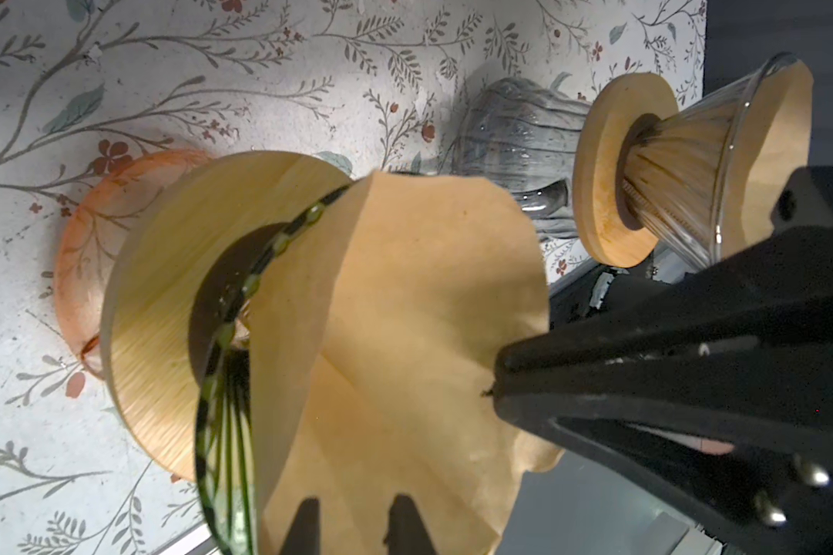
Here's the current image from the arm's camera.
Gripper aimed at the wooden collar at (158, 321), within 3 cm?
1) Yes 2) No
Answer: 2
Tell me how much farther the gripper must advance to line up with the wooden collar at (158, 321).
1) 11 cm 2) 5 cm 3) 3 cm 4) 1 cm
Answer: 2
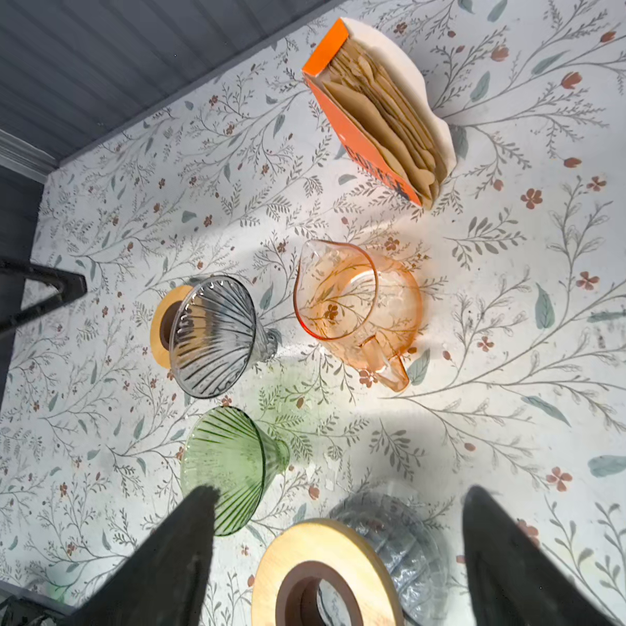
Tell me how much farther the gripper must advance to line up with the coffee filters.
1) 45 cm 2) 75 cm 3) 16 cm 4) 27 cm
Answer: 4
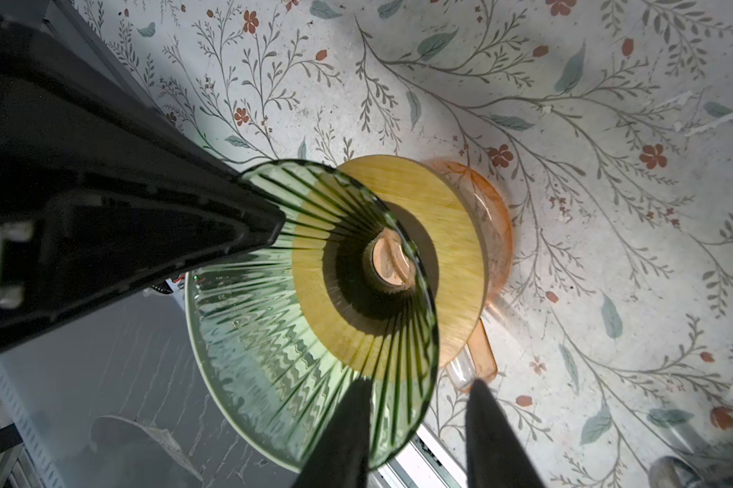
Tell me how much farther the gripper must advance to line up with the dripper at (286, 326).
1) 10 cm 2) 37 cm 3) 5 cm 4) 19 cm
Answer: 3
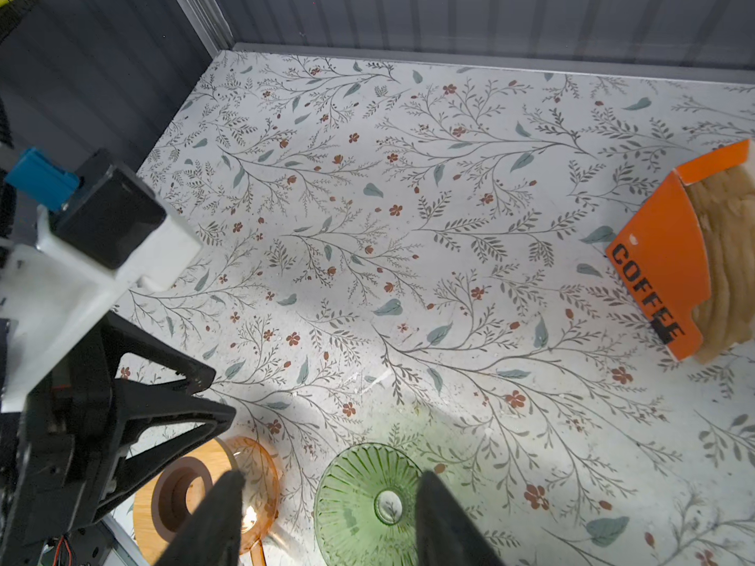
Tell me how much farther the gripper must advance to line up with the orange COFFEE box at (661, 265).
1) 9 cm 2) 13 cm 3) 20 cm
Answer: 3
